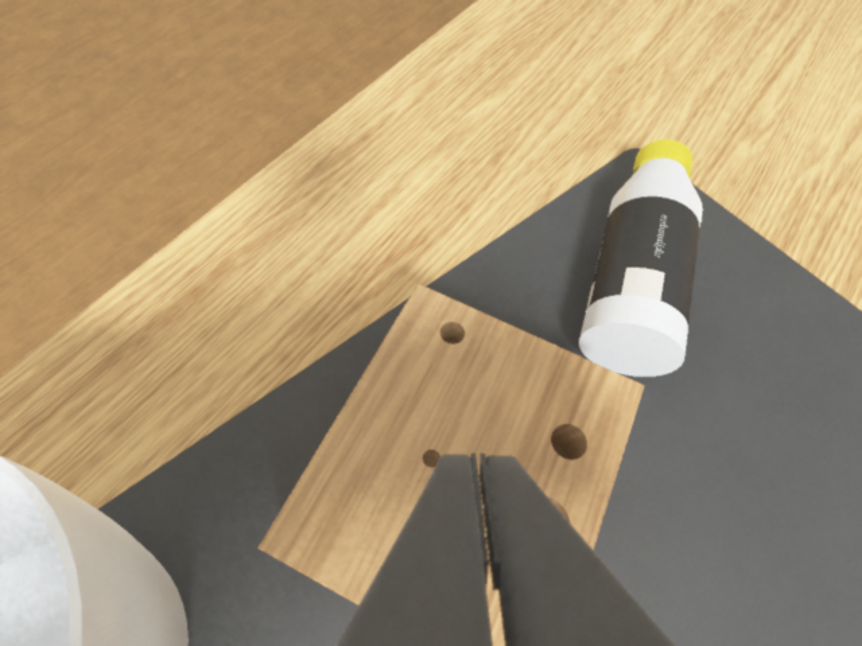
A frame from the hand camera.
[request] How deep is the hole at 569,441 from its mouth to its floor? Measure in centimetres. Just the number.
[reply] 2.4
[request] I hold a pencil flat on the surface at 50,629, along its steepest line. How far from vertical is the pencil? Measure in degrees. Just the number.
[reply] 90
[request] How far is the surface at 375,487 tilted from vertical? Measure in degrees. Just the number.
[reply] 90
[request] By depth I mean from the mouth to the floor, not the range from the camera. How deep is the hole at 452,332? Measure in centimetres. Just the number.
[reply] 1.6
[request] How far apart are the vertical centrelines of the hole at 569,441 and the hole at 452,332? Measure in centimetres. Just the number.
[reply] 5.8
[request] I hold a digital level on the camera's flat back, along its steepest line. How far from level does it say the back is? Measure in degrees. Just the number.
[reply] 29
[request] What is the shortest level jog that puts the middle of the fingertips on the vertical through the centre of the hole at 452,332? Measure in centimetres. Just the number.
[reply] 6.5
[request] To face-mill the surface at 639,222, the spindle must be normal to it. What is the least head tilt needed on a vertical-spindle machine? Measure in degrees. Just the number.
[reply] 32
